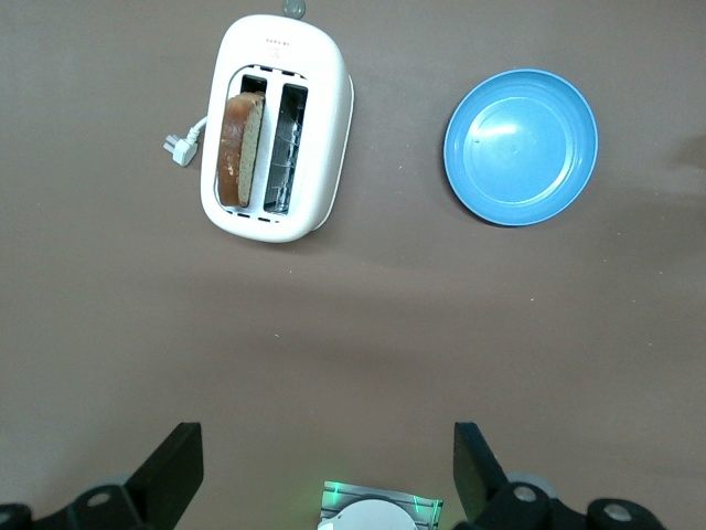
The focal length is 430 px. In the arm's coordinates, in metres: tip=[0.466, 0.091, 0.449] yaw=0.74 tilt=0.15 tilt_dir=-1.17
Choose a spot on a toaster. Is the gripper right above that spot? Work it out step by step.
Toaster: pixel (282, 57)
Where the gripper would land: (365, 239)
Gap right in the image ≈ -0.071 m
Gap up in the image ≈ 0.204 m
Image right, in the arm's axes = (cos(yaw), sin(yaw)) = (cos(0.74), sin(0.74)) = (0.738, 0.674)
Image up, in the arm's axes = (-sin(yaw), cos(yaw)) = (-0.674, 0.738)
Move = gap right · image right + gap up · image up = -0.071 · (0.738, 0.674) + 0.204 · (-0.674, 0.738) = (-0.190, 0.103) m
New position = tip + move = (0.466, 0.091) + (-0.190, 0.103) = (0.276, 0.194) m
Length of the move = √((-0.190)² + 0.103²) = 0.216 m
Lined up (within 0.02 m)? 0.216 ≥ 0.02, so no
